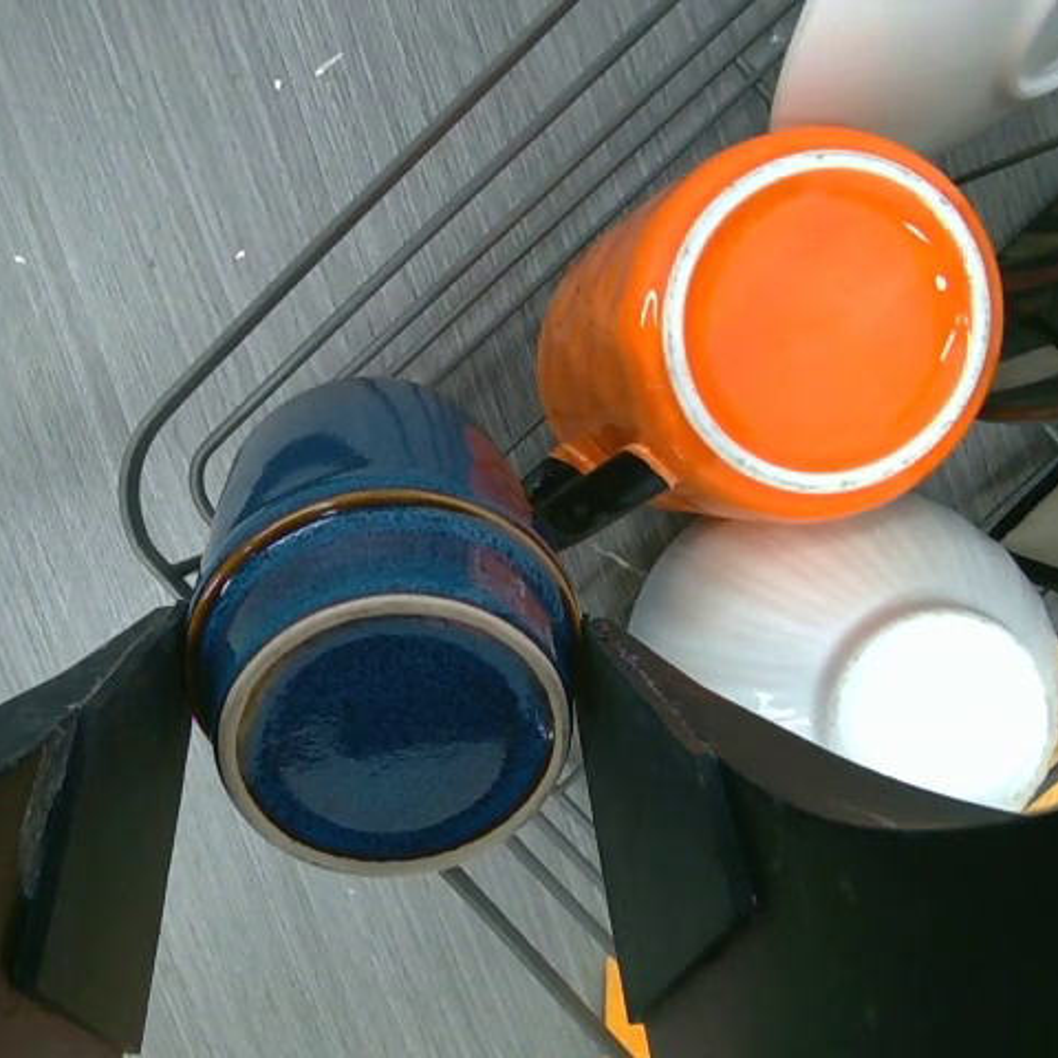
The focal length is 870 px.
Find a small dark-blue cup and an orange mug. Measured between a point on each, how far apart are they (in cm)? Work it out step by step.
Small dark-blue cup: pixel (371, 640), depth ≈ 11.4 cm
Orange mug: pixel (810, 309), depth ≈ 17.6 cm
Difference across the image ≈ 10.6 cm
Depth difference = 17.6 - 11.4 = 6.2 cm
Total distance = sqrt(difference across the image^2 + depth difference^2) = sqrt(10.6^2 + 6.2^2) = 12.3 cm
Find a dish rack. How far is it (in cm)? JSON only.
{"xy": [360, 243], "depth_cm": 28.1}
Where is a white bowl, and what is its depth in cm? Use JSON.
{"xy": [869, 662], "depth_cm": 20.2}
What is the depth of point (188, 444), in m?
0.286
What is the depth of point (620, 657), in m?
0.120
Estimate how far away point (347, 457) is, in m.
0.138
